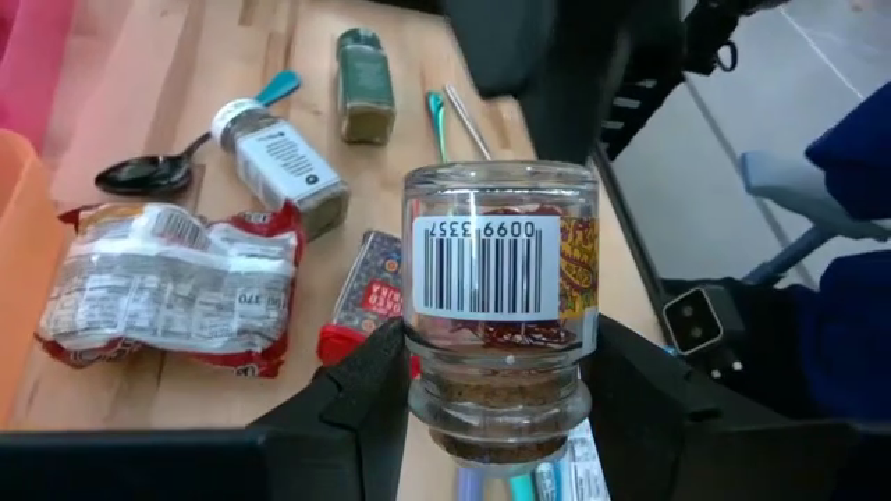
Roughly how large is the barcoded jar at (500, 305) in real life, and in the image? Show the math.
Real span ≈ 5.7 cm
Opposite edges: (500, 162), (500, 472)
Span in pixels = 472 − 162 = 310 px
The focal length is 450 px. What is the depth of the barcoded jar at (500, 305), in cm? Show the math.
Depth = focal length × real span ÷ span in pixels = 450 × 5.7 ÷ 310 = 8.3 cm
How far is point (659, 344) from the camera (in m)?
0.368
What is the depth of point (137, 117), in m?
0.343
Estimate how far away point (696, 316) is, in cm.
34.5
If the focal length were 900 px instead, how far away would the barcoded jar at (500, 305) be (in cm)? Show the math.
Depth = focal length × real span ÷ span in pixels = 900 × 5.7 ÷ 310 = 16.5 cm
